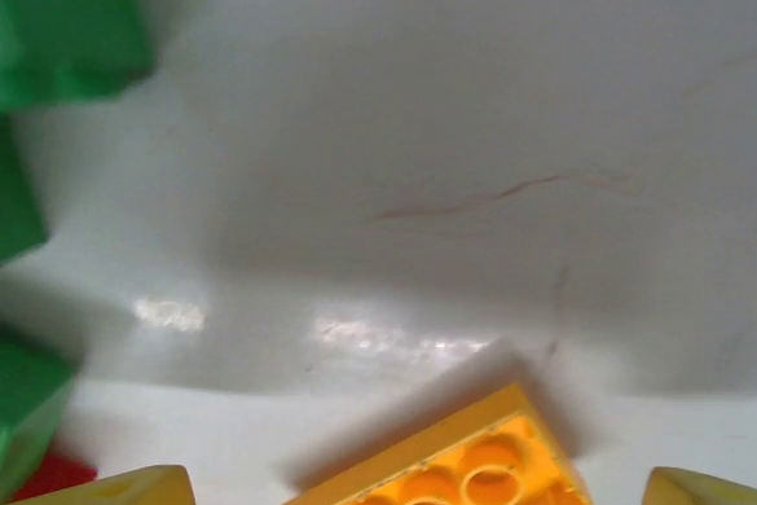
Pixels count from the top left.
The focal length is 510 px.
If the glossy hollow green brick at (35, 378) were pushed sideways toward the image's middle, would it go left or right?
right
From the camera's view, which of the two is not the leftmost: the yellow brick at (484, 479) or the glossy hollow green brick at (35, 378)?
the yellow brick
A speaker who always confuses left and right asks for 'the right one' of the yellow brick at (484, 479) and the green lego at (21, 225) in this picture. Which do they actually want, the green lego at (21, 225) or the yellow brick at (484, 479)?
the green lego
